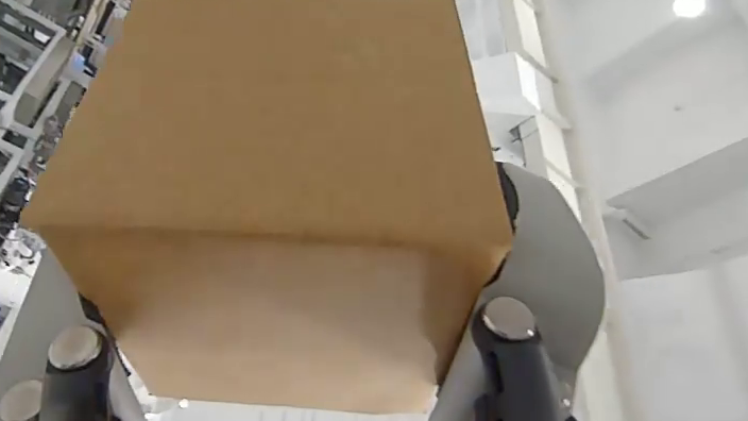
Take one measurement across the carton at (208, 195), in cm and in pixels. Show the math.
True size ≈ 7.7 cm
Opposite edges: (37, 189), (506, 207)
Size in the image = √((506 − 37)² + (207 − 189)²) = 469 px
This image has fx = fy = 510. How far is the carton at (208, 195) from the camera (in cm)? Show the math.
Distance from the camera = focal length × true size ÷ size in the image = 510 × 7.7 ÷ 469 = 8.4 cm
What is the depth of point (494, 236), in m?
0.08
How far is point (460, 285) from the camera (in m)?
0.09
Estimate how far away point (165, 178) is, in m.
0.09
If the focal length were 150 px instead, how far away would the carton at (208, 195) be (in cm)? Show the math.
Distance from the camera = focal length × true size ÷ size in the image = 150 × 7.7 ÷ 469 = 2.5 cm
